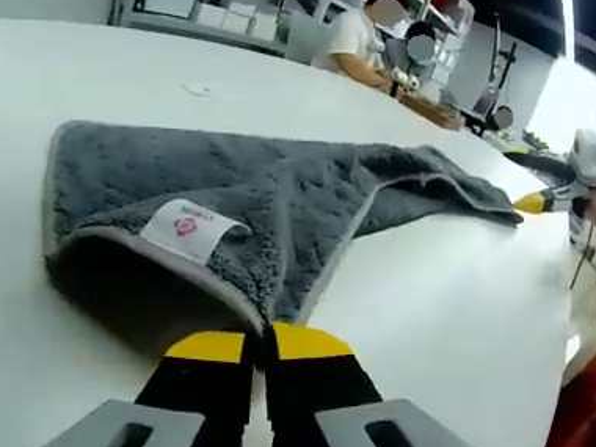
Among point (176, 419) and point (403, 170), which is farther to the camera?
point (403, 170)

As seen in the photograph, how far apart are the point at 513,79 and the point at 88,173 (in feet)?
21.852

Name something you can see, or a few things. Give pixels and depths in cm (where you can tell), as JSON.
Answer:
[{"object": "towel", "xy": [248, 203]}, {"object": "white label", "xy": [187, 225], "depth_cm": 13.9}]

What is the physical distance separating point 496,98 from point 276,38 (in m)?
1.900

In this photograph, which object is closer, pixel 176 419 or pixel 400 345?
pixel 176 419

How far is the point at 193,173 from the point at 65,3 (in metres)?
2.545

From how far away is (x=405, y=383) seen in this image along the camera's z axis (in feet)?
0.556

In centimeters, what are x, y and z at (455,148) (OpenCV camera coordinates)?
(50.3, -21.8, 94.8)

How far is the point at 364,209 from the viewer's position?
29.6 cm

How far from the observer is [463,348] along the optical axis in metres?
0.210

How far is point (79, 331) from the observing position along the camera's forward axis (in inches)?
4.67

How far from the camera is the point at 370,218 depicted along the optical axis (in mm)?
304

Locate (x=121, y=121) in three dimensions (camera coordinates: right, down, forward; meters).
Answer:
(-0.176, -0.099, 0.288)

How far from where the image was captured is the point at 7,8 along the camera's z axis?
4.093 feet

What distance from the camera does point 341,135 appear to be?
0.531 metres

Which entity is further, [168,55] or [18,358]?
[168,55]

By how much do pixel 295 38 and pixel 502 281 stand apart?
1765 mm

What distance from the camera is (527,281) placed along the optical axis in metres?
0.349
